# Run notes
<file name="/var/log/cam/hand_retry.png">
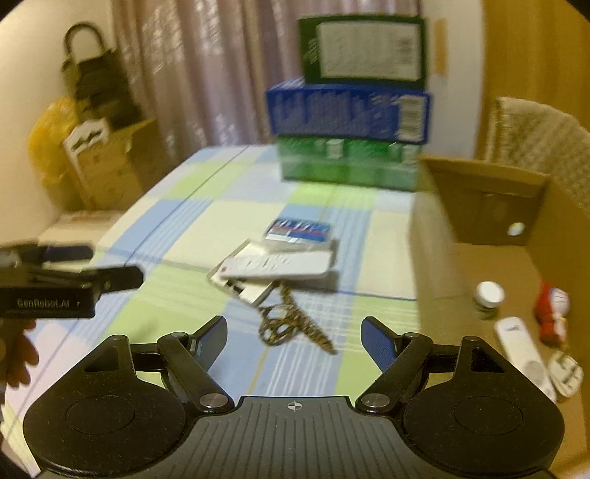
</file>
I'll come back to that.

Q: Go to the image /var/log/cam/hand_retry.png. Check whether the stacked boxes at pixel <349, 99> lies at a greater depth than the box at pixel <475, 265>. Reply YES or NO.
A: YES
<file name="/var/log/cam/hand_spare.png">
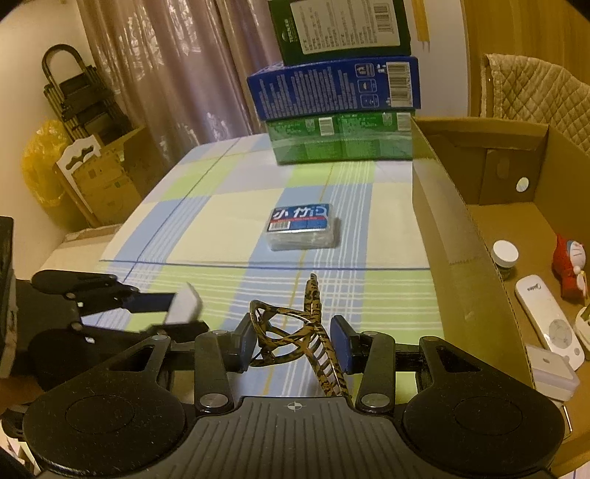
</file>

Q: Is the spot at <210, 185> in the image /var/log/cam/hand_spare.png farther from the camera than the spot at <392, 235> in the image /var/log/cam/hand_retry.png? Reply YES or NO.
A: YES
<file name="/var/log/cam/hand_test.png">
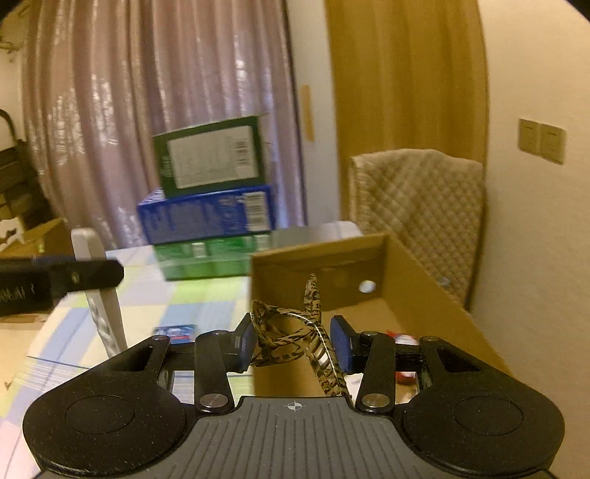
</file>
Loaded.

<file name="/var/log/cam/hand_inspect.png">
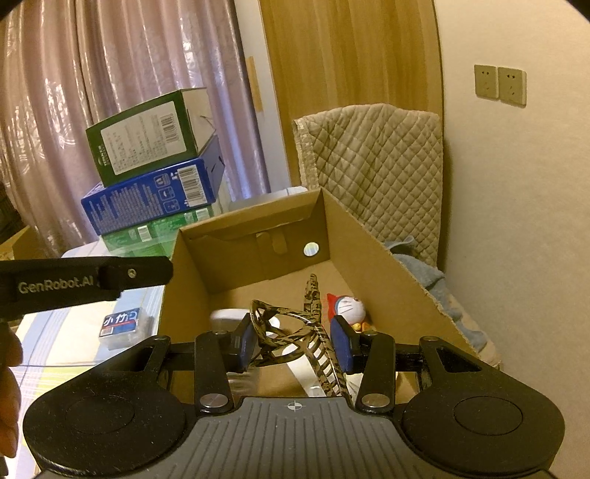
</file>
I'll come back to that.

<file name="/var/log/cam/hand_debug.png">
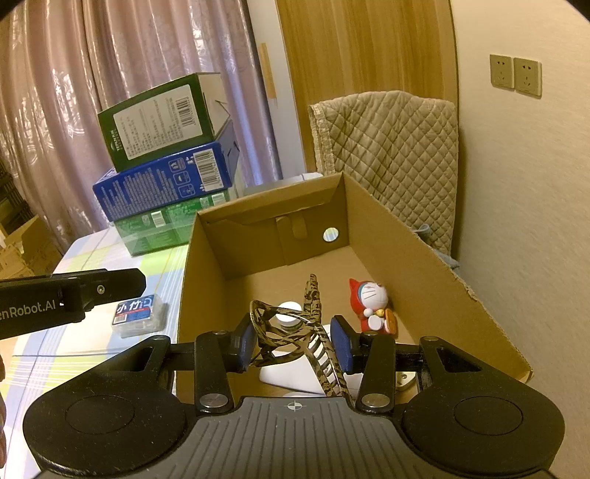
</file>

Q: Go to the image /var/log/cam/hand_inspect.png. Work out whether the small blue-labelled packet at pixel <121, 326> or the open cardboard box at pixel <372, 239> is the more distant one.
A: The small blue-labelled packet
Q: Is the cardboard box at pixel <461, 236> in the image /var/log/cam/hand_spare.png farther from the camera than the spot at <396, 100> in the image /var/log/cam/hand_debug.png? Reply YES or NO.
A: NO
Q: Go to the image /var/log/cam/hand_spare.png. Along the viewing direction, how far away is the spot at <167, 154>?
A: 1703 mm
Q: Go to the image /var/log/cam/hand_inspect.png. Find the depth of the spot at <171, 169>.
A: 429 mm
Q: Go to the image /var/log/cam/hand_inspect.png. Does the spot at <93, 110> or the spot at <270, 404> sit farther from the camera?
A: The spot at <93, 110>
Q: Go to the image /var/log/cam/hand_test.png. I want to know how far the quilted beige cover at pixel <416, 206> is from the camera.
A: 675 mm
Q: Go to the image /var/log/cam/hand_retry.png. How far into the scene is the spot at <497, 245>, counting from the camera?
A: 332 mm
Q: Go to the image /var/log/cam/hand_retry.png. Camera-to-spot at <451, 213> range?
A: 322 mm
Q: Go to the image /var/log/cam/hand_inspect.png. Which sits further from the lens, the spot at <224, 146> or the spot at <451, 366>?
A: The spot at <224, 146>
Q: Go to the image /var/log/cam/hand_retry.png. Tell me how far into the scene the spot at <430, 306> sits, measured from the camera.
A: 225 mm
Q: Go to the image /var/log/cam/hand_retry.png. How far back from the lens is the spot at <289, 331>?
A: 283 mm
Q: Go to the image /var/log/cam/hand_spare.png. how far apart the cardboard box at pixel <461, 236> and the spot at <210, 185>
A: 486 mm
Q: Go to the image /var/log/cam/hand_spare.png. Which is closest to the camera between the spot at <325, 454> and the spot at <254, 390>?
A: The spot at <325, 454>
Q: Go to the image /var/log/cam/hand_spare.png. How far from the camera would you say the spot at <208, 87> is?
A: 1320 mm
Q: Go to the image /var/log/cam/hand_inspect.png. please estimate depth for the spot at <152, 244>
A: 506 mm
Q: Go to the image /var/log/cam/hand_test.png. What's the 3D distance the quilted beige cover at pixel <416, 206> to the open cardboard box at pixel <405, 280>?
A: 386 mm
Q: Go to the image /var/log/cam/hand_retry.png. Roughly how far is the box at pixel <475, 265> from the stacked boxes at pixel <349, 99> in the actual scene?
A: 314 mm
